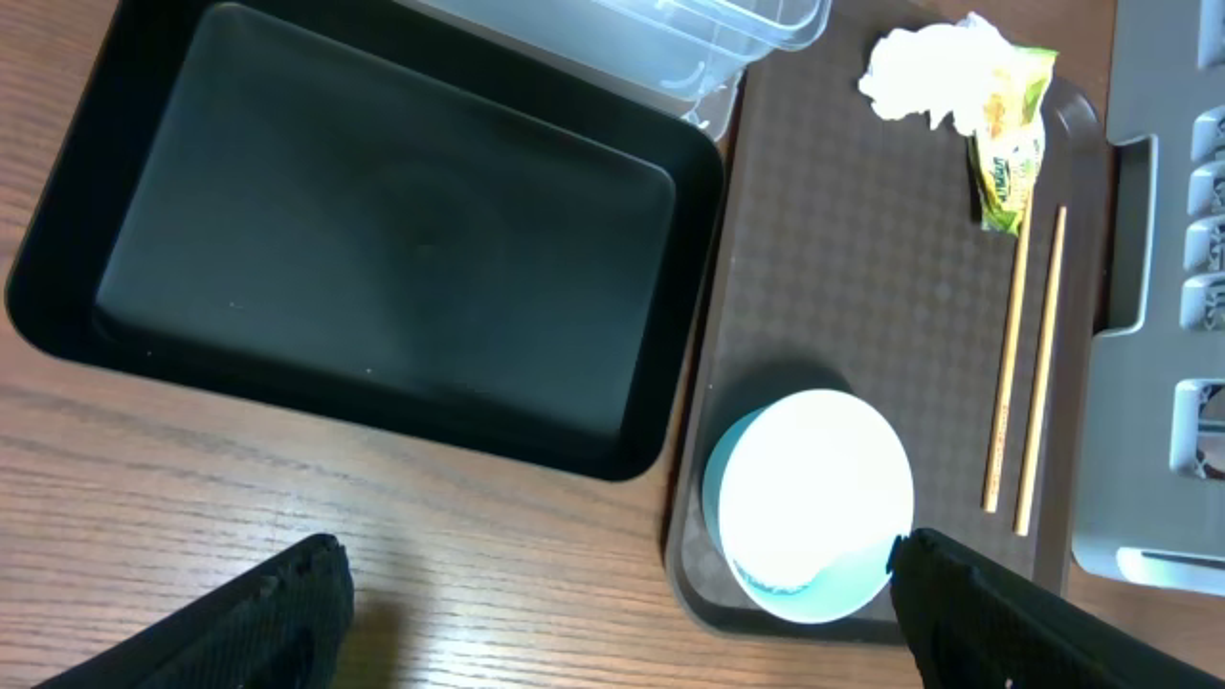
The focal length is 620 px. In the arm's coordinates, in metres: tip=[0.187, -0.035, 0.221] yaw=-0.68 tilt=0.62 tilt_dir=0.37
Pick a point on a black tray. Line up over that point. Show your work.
Black tray: at (372, 230)
Where the gripper would land: (462, 445)
Gap right in the picture ≈ -0.045 m
Gap up in the picture ≈ 0.104 m
Picture right, in the arm's axes = (cos(yaw), sin(yaw)) = (cos(-0.68), sin(-0.68)) = (0.778, -0.629)
Picture up, in the arm's axes = (-sin(yaw), cos(yaw)) = (0.629, 0.778)
Move = gap right × picture right + gap up × picture up = -0.045 × (0.778, -0.629) + 0.104 × (0.629, 0.778) = (0.030, 0.109) m
Target = tip + move = (0.187, -0.035) + (0.030, 0.109) = (0.217, 0.074) m
Distance to move = √(0.030² + 0.109²) = 0.113 m
Lined up before the move (within 0.02 m)? 0.113 ≥ 0.02, so no
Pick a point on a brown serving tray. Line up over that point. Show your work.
Brown serving tray: at (866, 274)
Where the gripper would land: (462, 445)
Gap right in the picture ≈ 0.250 m
Gap up in the picture ≈ 0.103 m
Picture right, in the arm's axes = (cos(yaw), sin(yaw)) = (cos(-0.68), sin(-0.68)) = (0.778, -0.629)
Picture up, in the arm's axes = (-sin(yaw), cos(yaw)) = (0.629, 0.778)
Move = gap right × picture right + gap up × picture up = 0.250 × (0.778, -0.629) + 0.103 × (0.629, 0.778) = (0.259, -0.077) m
Target = tip + move = (0.187, -0.035) + (0.259, -0.077) = (0.446, -0.112) m
Distance to move = √(0.259² + (-0.077)²) = 0.270 m
Lined up before the move (within 0.02 m)? 0.270 ≥ 0.02, so no
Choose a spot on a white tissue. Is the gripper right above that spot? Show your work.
White tissue: at (933, 64)
Where the gripper would land: (462, 445)
Gap right in the picture ≈ 0.281 m
Gap up in the picture ≈ 0.235 m
Picture right, in the arm's axes = (cos(yaw), sin(yaw)) = (cos(-0.68), sin(-0.68)) = (0.778, -0.629)
Picture up, in the arm's axes = (-sin(yaw), cos(yaw)) = (0.629, 0.778)
Move = gap right × picture right + gap up × picture up = 0.281 × (0.778, -0.629) + 0.235 × (0.629, 0.778) = (0.366, 0.006) m
Target = tip + move = (0.187, -0.035) + (0.366, 0.006) = (0.553, -0.029) m
Distance to move = √(0.366² + 0.006²) = 0.366 m
Lined up (within 0.02 m)? 0.366 ≥ 0.02, so no
